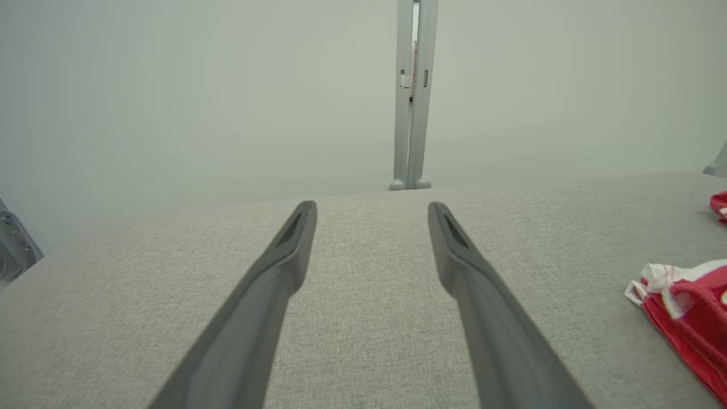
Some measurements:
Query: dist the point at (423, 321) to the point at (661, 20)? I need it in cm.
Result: 89.8 cm
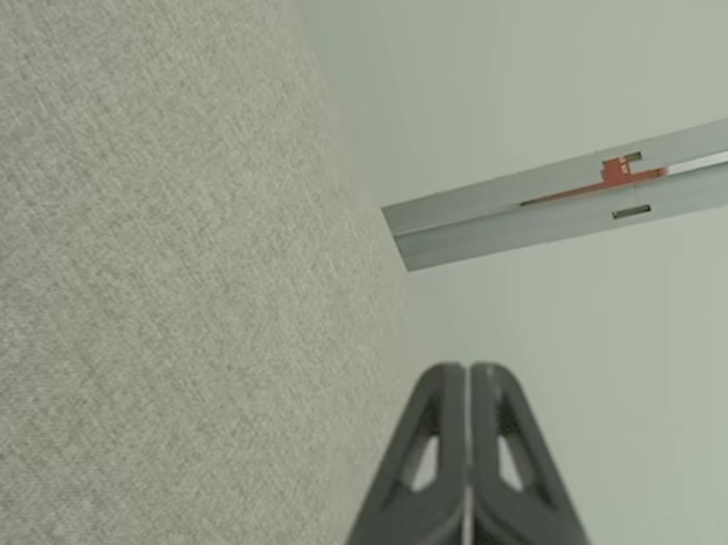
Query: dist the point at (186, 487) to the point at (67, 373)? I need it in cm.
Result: 5.2 cm
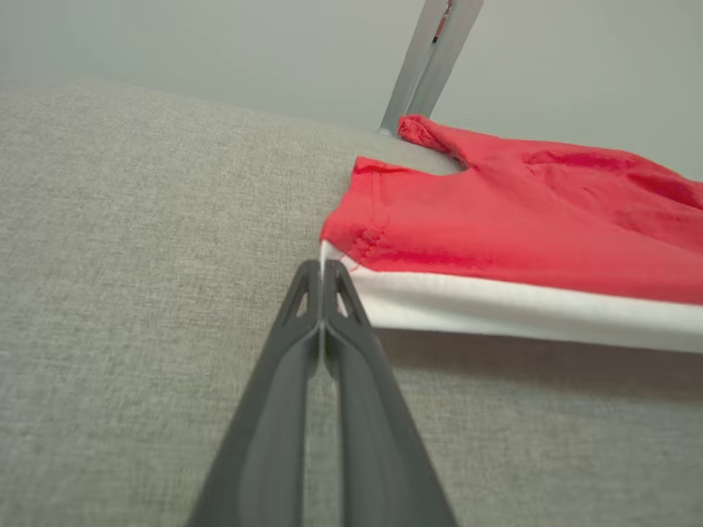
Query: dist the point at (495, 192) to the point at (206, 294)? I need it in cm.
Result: 18.7 cm
